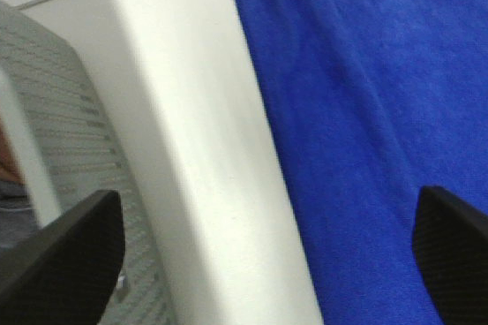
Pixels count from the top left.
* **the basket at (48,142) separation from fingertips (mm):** 157
